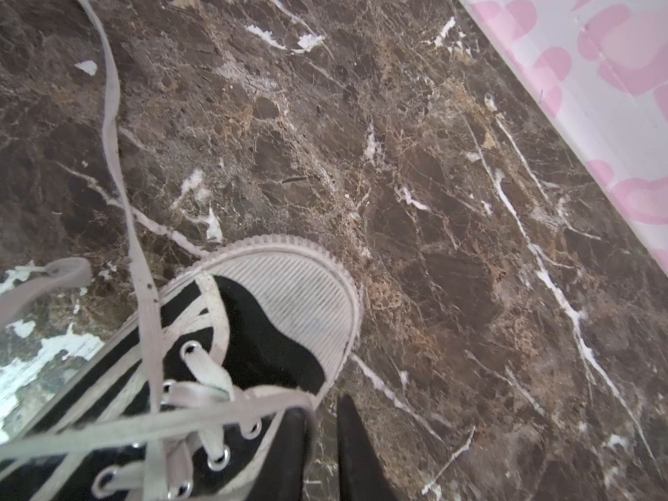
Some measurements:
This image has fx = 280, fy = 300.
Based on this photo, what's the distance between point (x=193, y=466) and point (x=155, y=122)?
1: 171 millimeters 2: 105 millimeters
1
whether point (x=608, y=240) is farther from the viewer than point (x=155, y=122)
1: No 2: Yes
2
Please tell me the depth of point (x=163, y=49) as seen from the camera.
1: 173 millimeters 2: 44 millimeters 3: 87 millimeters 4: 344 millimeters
1
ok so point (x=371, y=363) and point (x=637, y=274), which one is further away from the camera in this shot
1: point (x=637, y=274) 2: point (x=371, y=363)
1
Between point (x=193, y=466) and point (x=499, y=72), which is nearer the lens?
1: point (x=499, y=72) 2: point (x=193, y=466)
2
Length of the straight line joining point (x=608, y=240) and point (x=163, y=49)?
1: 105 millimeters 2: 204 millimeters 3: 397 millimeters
3
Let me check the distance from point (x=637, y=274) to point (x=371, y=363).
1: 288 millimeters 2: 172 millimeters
1
